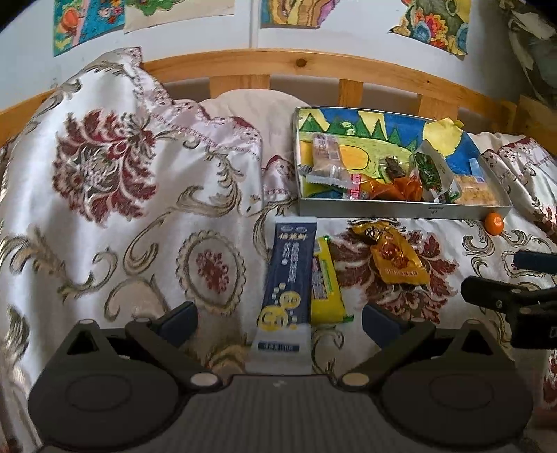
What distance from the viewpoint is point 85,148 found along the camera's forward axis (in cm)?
21.8

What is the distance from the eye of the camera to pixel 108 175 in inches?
9.23

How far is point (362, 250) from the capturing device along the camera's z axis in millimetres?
263

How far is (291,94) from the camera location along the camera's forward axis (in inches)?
18.10

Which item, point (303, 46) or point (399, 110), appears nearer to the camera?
point (303, 46)

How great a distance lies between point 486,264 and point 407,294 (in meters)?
0.134

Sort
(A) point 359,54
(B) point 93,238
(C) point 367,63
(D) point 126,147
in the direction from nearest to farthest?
(B) point 93,238
(D) point 126,147
(C) point 367,63
(A) point 359,54

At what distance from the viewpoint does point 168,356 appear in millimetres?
67

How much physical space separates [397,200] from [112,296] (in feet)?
1.035

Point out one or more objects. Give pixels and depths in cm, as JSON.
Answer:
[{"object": "orange pouch", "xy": [397, 260], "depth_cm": 24.2}, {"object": "yellow wrapper", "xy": [325, 282], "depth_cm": 22.5}, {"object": "wooden bed rail", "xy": [313, 68], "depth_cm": 41.6}, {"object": "big pillow", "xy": [115, 181], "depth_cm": 23.7}, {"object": "long dark blue packet", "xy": [287, 278], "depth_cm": 21.6}]

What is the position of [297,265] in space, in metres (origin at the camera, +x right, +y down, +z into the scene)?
(0.015, 0.020, 0.229)

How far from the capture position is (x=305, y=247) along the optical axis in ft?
0.817

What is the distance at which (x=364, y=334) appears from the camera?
192 mm

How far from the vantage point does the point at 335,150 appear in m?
0.336

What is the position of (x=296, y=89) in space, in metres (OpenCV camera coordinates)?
(0.031, -0.305, 0.454)

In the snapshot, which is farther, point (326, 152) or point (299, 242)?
point (326, 152)

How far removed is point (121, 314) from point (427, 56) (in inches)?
29.21

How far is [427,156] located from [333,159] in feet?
0.499
